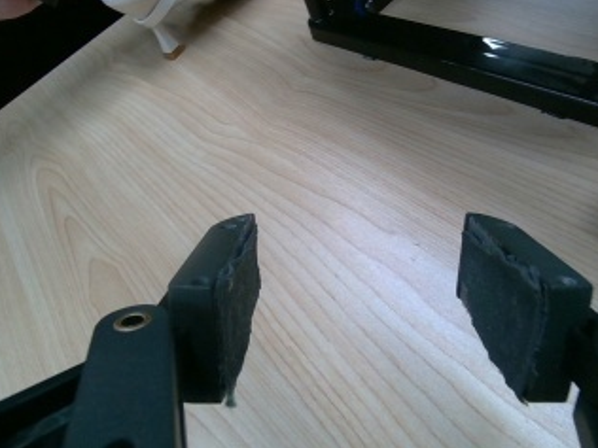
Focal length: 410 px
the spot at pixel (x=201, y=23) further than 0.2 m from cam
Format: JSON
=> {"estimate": true}
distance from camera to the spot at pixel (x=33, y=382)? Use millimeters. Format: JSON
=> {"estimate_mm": 235}
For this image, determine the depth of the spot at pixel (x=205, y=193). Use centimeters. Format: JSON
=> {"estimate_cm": 27}
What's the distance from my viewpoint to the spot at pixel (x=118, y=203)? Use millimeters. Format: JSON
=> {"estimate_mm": 296}
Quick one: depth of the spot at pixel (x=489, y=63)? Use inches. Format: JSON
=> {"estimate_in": 9}
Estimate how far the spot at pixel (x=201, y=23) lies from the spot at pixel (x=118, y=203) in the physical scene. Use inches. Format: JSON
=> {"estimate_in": 9}
